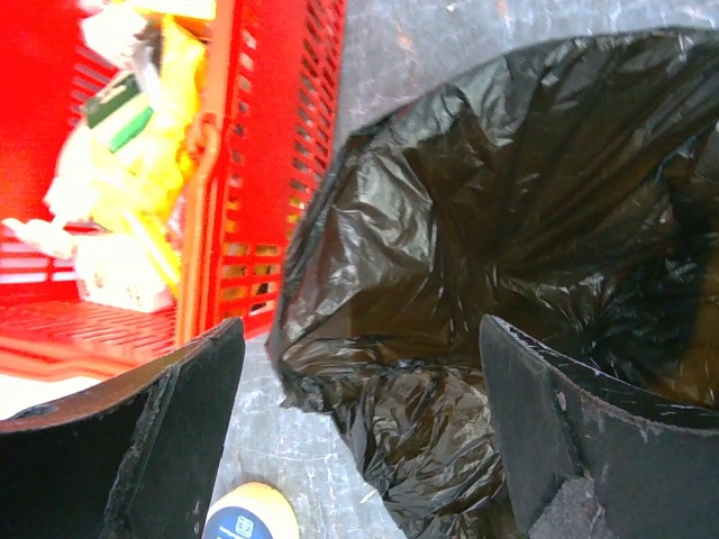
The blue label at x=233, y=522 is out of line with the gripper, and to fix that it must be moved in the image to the right.
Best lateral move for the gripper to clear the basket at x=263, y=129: right.
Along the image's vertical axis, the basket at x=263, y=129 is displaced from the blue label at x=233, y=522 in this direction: up.
